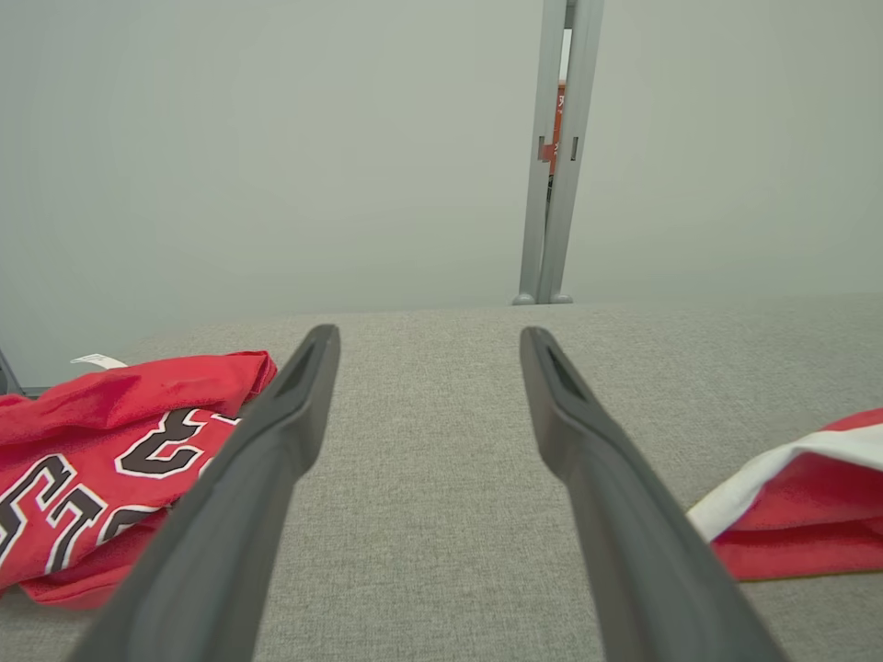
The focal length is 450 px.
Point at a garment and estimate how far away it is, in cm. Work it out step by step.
Position in the image: (33, 508)
Edge pixels: (21, 396), (75, 608)
Size in the image = √((75 - 21)² + (608 - 396)²) = 219 px
Actual size ≈ 10.7 cm
Distance = focal length × actual size / size in the image = 450 × 10.7 / 219 = 22.0 cm
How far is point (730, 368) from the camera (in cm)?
35.7
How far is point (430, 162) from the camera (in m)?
0.676
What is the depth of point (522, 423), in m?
0.305
